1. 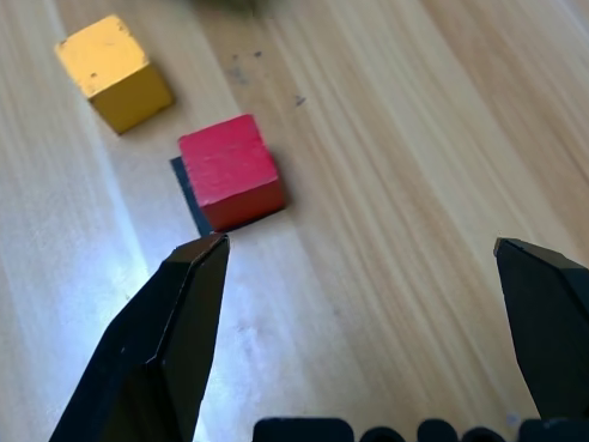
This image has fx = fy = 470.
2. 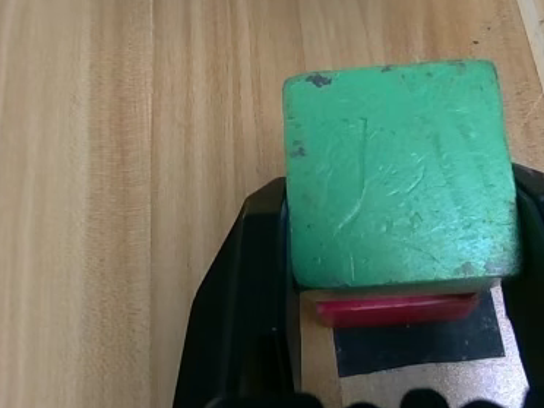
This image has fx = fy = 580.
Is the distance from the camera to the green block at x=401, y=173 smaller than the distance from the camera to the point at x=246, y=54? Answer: Yes.
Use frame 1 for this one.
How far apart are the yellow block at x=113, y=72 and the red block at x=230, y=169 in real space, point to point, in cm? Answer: 8.4 cm.
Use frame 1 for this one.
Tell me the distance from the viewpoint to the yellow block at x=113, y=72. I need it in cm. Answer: 25.1 cm.
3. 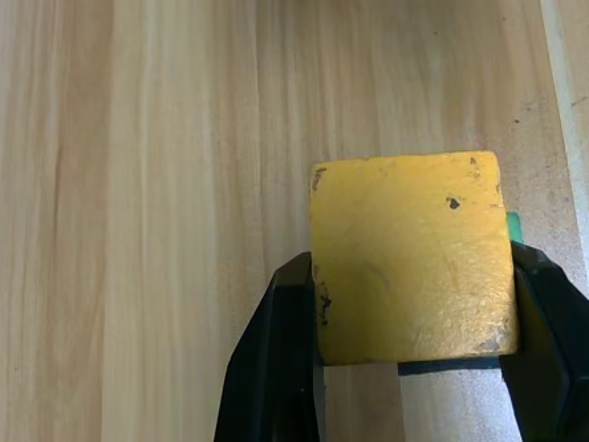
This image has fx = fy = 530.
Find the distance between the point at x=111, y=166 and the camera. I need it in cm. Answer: 27.2 cm.
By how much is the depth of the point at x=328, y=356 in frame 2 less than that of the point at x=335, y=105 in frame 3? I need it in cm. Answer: 7.7 cm.
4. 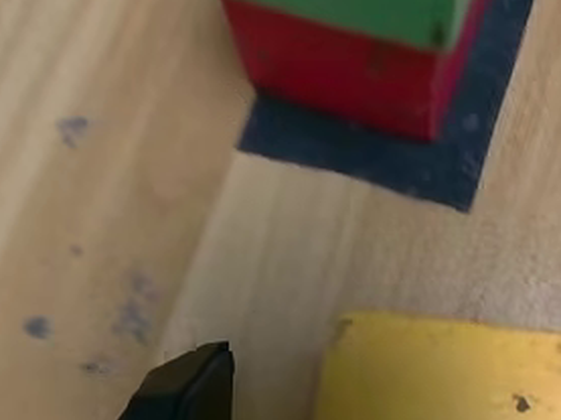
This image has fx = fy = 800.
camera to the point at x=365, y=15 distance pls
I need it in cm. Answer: 12.5 cm.
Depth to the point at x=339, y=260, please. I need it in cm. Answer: 15.1 cm.
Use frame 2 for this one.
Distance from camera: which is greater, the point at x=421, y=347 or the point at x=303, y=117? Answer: The point at x=421, y=347.
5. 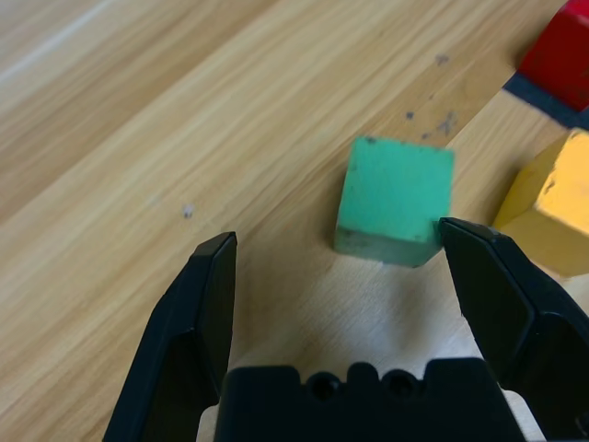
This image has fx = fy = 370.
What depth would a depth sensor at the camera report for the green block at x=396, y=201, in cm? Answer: 13.1 cm.
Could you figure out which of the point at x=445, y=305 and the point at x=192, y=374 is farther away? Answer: The point at x=445, y=305.
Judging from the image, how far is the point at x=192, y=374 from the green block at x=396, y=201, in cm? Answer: 8.8 cm.
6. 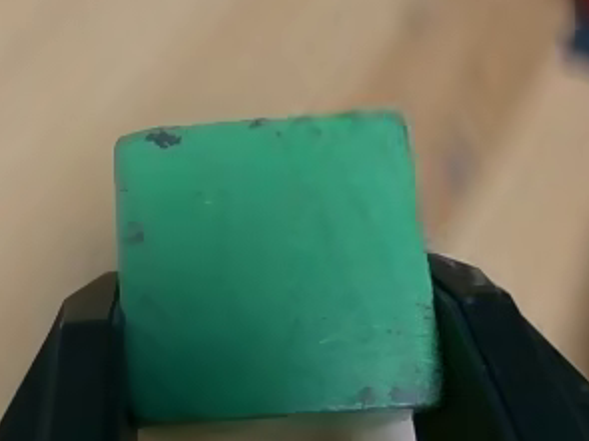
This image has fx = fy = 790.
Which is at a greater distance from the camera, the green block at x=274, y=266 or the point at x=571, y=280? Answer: The point at x=571, y=280.
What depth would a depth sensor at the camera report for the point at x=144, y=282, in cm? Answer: 10.2 cm.
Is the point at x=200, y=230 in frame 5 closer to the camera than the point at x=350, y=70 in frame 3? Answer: Yes.
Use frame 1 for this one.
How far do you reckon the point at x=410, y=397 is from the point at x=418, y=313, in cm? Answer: 4.2 cm.
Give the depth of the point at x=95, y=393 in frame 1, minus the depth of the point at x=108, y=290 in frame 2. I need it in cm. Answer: -11.8 cm.
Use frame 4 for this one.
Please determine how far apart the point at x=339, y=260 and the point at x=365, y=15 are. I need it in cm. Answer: 4.7 cm.
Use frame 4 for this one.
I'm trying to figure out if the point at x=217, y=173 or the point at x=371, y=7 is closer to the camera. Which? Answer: The point at x=371, y=7.
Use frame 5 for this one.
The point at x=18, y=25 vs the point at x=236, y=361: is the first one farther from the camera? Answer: Yes.
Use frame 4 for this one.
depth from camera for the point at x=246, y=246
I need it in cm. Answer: 15.5 cm.
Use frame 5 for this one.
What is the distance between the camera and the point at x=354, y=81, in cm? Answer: 20.1 cm.
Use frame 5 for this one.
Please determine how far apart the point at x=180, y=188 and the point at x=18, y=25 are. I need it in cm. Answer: 16.7 cm.
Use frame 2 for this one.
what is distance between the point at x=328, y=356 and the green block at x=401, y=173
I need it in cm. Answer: 8.9 cm.
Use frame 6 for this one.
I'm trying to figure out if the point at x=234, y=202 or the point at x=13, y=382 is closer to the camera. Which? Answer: The point at x=234, y=202.
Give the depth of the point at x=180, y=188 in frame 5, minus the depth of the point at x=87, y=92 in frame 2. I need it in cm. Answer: -3.1 cm.
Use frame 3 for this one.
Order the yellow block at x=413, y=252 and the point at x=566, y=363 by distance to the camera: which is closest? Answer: The point at x=566, y=363.
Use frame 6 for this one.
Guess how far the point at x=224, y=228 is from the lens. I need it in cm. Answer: 10.5 cm.
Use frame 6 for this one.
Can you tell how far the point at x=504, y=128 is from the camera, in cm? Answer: 19.9 cm.
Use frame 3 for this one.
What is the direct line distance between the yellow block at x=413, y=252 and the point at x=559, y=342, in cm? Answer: 3.1 cm.
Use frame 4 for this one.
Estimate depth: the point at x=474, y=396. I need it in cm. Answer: 10.2 cm.
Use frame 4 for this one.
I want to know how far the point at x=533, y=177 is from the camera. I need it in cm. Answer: 15.1 cm.
